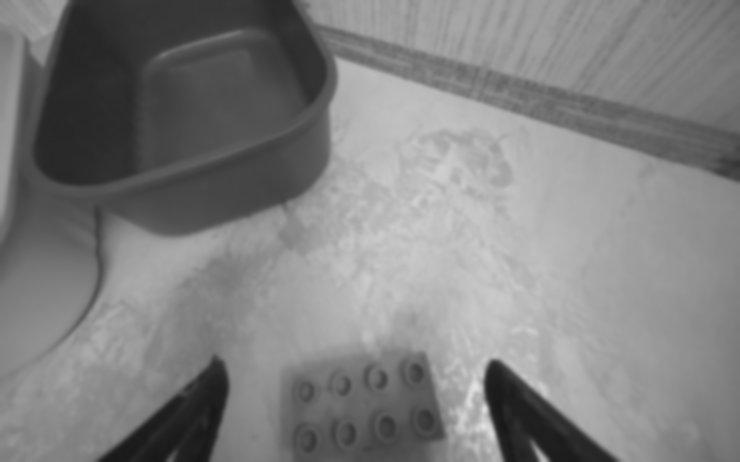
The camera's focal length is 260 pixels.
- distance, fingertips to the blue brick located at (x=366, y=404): 22 mm.
